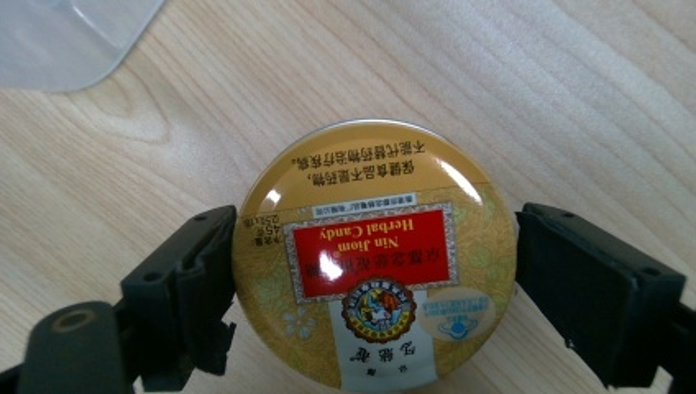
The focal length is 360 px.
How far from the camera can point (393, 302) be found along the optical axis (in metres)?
0.086

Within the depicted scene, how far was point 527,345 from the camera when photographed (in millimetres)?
113

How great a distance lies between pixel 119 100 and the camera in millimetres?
105

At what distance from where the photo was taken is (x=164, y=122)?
0.105 m

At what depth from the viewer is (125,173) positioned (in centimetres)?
10.9

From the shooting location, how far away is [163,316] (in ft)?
0.198

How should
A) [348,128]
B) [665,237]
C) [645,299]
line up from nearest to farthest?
[645,299]
[348,128]
[665,237]

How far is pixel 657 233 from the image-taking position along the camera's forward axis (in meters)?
0.105

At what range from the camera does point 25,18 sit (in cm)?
10.1

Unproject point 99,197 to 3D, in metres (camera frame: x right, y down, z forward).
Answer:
(-0.078, 0.000, 0.111)

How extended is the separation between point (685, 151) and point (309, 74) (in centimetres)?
10.9

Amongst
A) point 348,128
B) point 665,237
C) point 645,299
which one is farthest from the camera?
point 665,237

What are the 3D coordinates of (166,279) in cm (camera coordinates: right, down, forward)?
(-3.1, 1.4, 6.0)

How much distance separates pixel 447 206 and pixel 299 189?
3.4cm

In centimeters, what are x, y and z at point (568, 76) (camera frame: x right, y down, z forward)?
(6.1, -3.3, 9.8)

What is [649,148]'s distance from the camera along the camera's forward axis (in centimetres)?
10.1

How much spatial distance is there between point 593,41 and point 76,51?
5.71 inches

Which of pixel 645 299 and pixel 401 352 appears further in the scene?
pixel 401 352

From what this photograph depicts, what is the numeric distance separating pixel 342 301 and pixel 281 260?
21mm

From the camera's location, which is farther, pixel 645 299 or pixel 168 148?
pixel 168 148

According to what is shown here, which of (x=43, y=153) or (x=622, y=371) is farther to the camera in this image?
(x=43, y=153)

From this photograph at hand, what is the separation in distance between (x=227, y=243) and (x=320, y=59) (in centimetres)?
5.7
